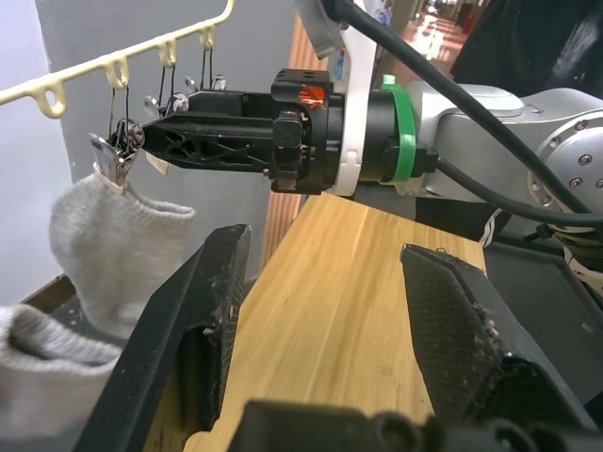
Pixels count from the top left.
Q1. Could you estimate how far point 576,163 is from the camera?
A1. 17.2 centimeters

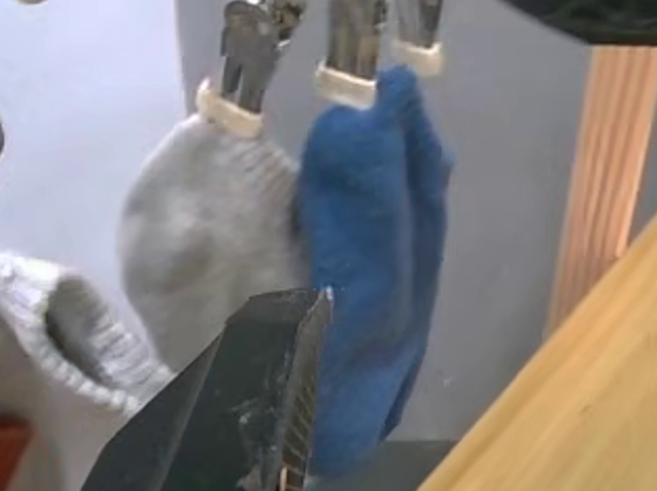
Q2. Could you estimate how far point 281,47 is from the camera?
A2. 25.7 centimeters

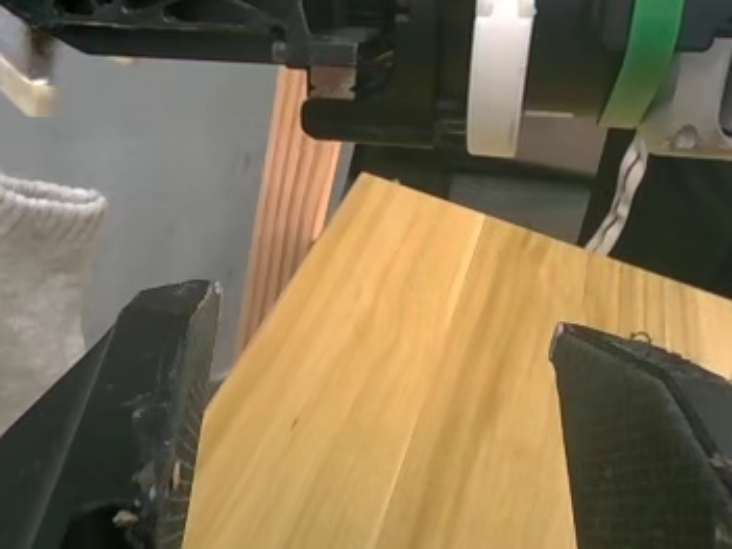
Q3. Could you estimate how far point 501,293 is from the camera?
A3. 55.7 centimeters

